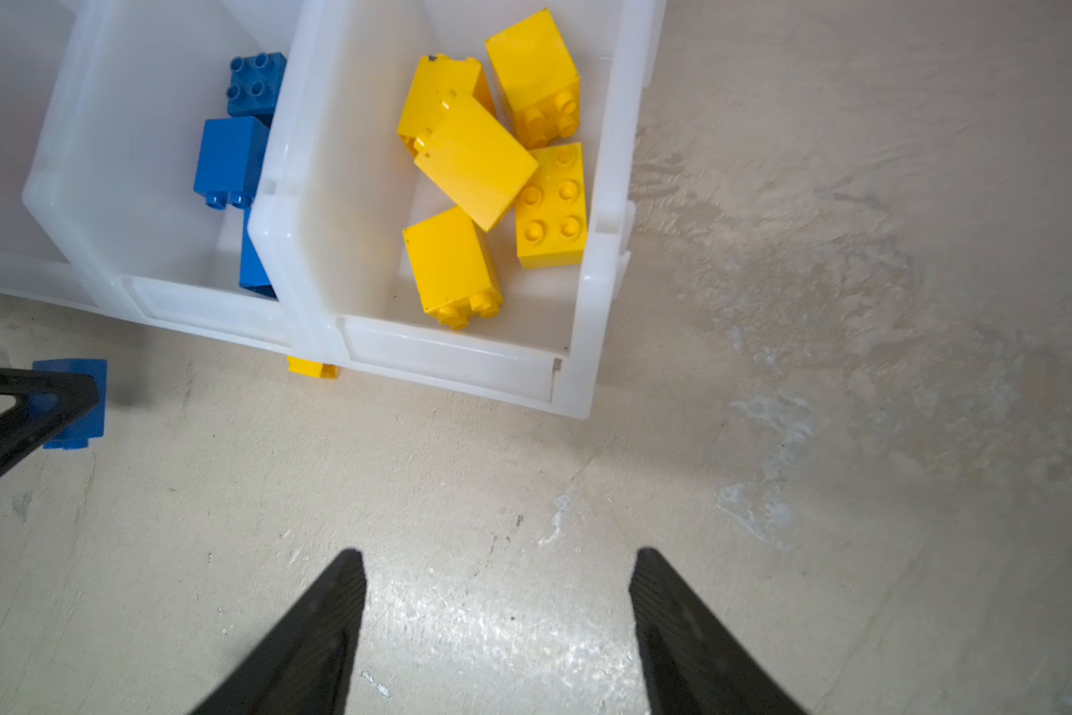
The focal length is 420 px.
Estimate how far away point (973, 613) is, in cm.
15.4
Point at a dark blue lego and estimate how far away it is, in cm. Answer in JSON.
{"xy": [232, 138], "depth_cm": 21.7}
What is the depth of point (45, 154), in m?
0.181
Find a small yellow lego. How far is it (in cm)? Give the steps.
Location: (445, 241)
Endpoints: (416, 281), (490, 258)
Apparent size = √((490 − 416)² + (281 − 258)²) = 77 px
True size ≈ 3.4 cm
Depth = focal length × true size / apparent size = 420 × 3.4 / 77 = 18.5 cm
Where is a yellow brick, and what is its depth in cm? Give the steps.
Location: (478, 164)
Endpoints: (434, 120), (514, 199)
Apparent size = √((514 − 434)² + (199 − 120)²) = 112 px
True size ≈ 4.5 cm
Depth = focal length × true size / apparent size = 420 × 4.5 / 112 = 16.9 cm
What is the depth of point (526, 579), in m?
0.189
